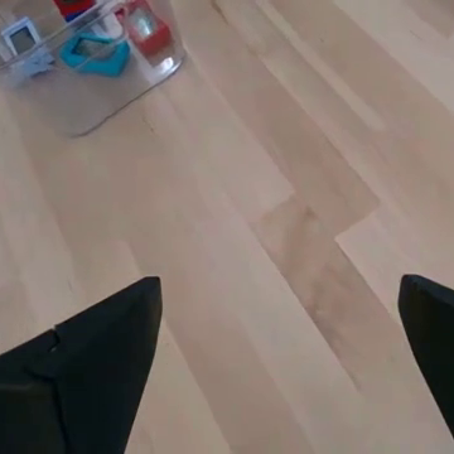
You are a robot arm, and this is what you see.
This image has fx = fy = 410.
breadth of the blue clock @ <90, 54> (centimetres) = 4
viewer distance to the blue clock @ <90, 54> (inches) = 16
